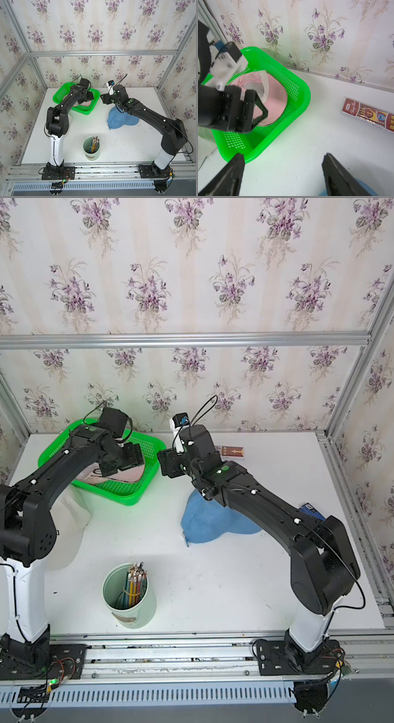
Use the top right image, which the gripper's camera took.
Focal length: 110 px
Measured only along the gripper's pointing direction, how far away from the fingertips is the red flat box at pixel (x=385, y=122)? In centimetres, please. Just the number. 17.8
left or right for the red flat box at pixel (x=385, y=122) right
